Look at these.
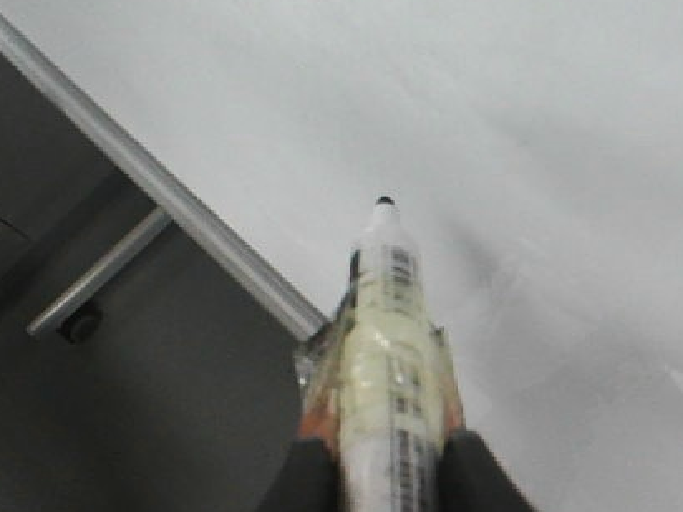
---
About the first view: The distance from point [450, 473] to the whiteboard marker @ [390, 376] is 1.8 cm.
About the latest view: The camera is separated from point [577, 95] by 19.7 cm.
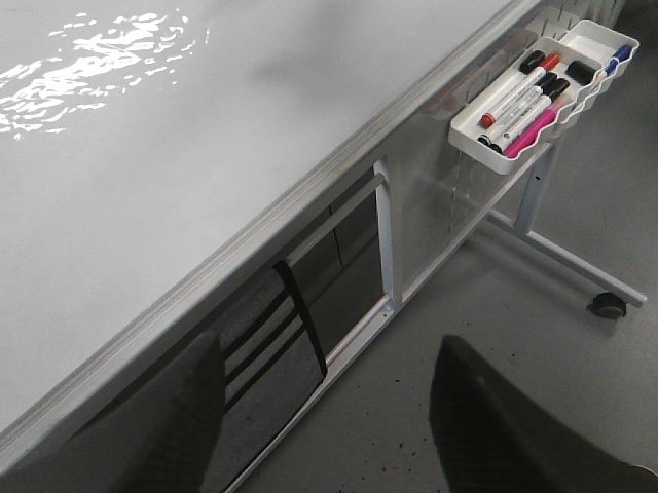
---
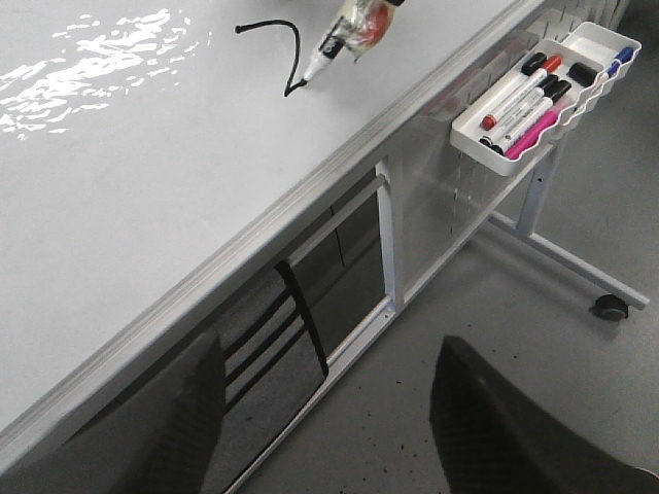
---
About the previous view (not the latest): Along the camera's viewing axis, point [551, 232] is 126.3 cm out.
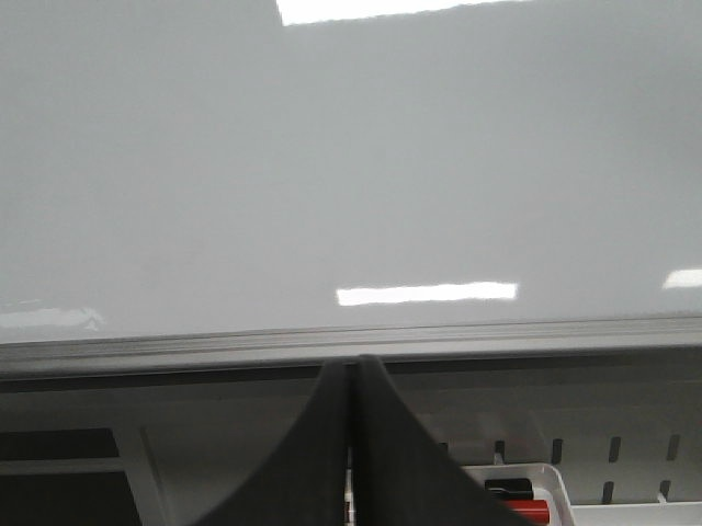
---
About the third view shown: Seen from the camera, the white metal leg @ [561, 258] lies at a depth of 115.7 cm.
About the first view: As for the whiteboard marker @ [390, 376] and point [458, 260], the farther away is point [458, 260].
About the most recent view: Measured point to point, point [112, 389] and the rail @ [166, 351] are 4.4 cm apart.
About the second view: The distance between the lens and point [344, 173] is 36.9 cm.
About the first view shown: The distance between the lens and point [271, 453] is 115.3 cm.
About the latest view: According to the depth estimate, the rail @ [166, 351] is 31.3 cm from the camera.
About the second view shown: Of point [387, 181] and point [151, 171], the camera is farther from point [387, 181].
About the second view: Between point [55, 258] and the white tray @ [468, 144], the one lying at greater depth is the white tray @ [468, 144].
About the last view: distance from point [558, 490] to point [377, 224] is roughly 23.1 cm
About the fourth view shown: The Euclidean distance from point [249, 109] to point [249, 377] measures 16.1 cm.
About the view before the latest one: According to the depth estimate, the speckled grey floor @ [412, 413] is 106.6 cm from the camera.
